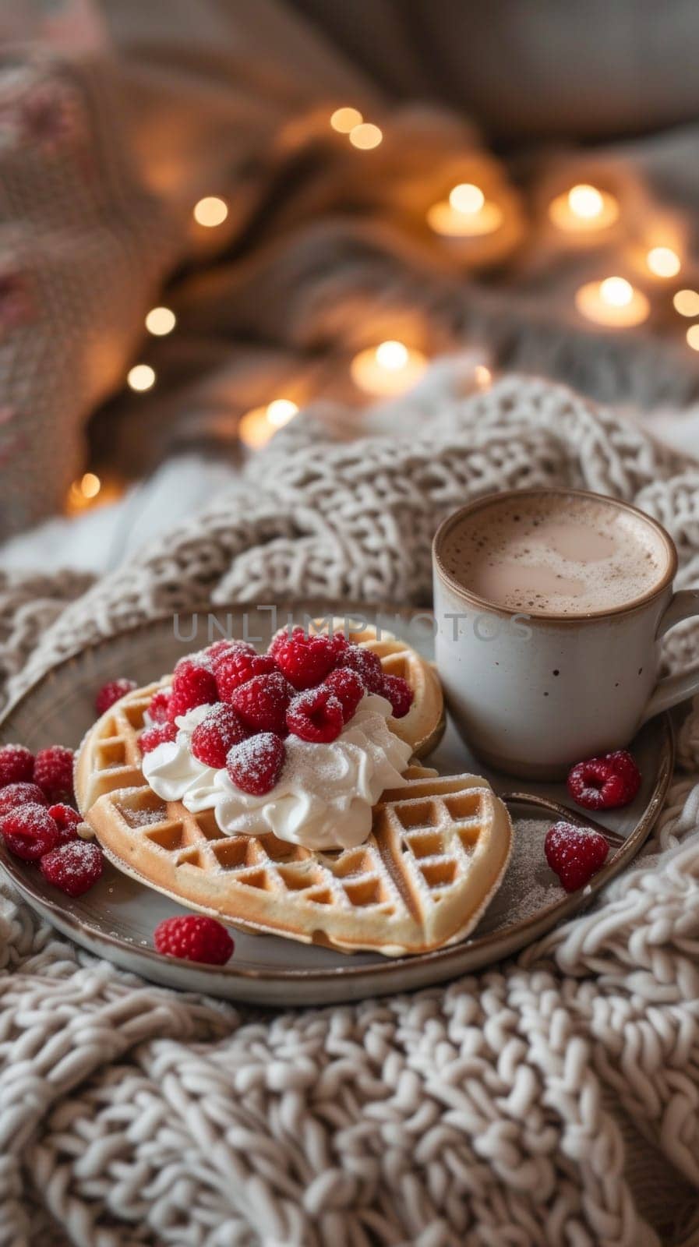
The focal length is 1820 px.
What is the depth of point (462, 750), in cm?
66.5
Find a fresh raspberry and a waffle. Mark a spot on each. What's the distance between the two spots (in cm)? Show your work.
Fresh raspberry: at (193, 939), depth ≈ 56.6 cm
Waffle: at (295, 882), depth ≈ 58.8 cm
Gap across the image ≈ 3.4 cm
Depth gap = 58.8 - 56.6 = 2.2 cm
Distance = sqrt(gap across the image^2 + depth gap^2) = sqrt(3.4^2 + 2.2^2) = 4.0 cm
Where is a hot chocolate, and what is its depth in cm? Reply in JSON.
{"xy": [555, 554], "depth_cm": 66.0}
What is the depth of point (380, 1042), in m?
0.556
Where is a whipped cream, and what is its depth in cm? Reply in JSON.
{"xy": [301, 789], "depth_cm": 59.2}
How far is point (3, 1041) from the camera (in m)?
0.561
